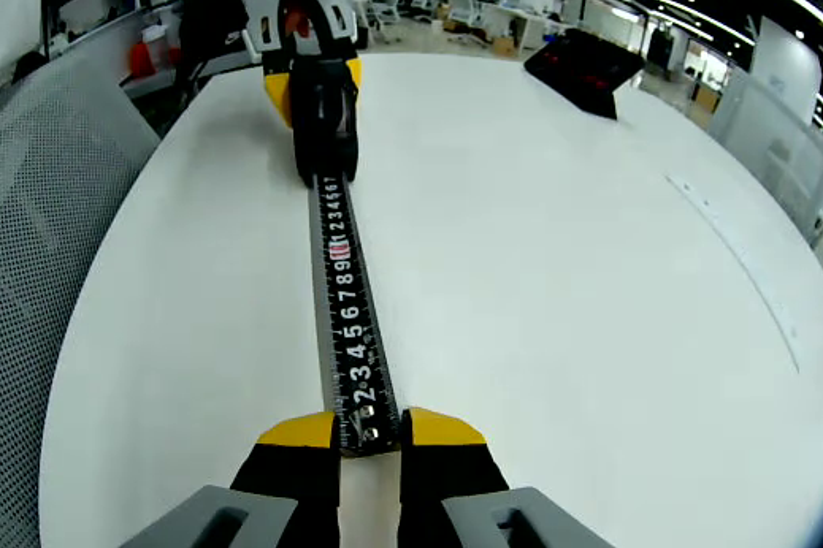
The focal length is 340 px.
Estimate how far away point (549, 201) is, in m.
0.229
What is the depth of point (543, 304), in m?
0.165
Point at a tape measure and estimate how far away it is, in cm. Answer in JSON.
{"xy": [352, 352], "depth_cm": 13.4}
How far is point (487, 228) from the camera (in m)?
0.206
